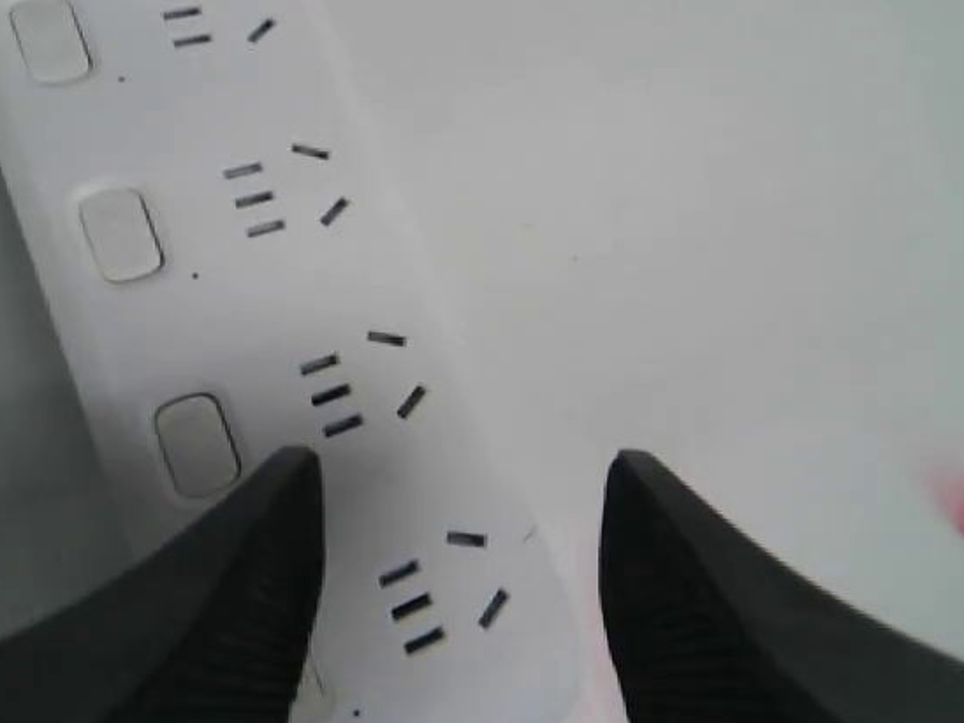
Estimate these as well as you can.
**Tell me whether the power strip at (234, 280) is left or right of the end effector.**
Left

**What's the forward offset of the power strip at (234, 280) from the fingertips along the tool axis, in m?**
0.058 m

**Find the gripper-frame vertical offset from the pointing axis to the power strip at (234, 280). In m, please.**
Up: 0.021 m

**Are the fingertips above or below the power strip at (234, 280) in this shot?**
Below

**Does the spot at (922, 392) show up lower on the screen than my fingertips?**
No

